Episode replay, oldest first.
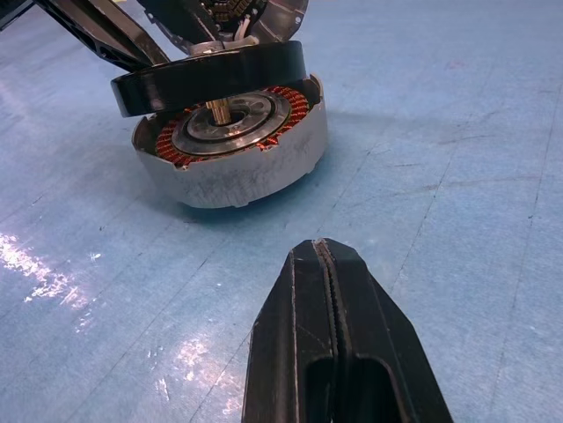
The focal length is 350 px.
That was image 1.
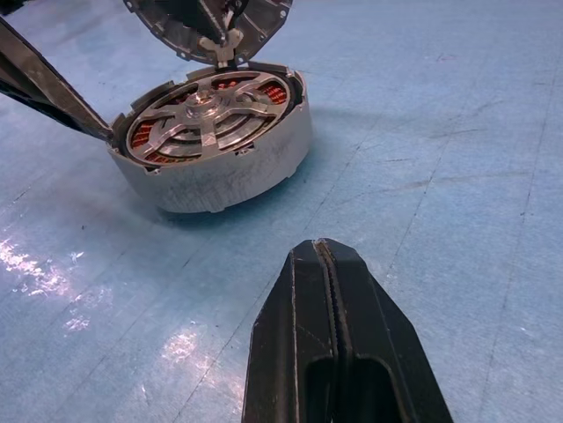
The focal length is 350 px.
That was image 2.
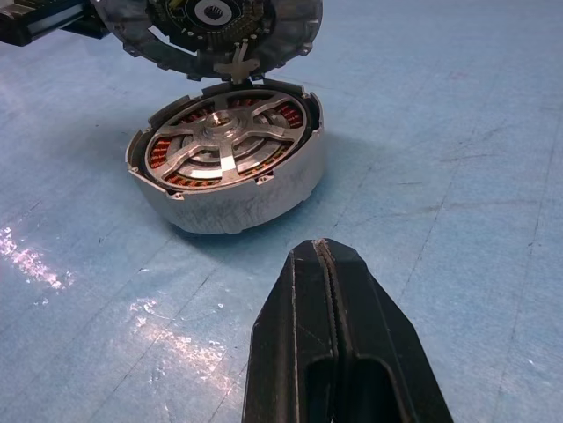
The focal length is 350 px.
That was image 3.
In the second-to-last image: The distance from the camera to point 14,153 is 0.257 metres.
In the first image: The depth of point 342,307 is 0.069 metres.
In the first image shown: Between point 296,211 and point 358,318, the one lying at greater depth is point 296,211.
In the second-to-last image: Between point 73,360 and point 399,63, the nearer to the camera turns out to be point 73,360.
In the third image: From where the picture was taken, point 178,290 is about 0.153 metres away.
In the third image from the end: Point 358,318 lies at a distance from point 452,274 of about 0.075 metres.
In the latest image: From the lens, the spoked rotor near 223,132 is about 0.176 metres away.
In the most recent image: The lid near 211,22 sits 0.178 metres from the camera.
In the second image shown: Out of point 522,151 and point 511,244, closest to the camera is point 511,244.
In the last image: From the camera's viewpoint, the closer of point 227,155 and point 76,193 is point 227,155.
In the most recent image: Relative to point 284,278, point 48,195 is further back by 0.144 metres.
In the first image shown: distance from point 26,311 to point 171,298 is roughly 0.070 metres
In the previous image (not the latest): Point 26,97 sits 0.137 metres from the camera.
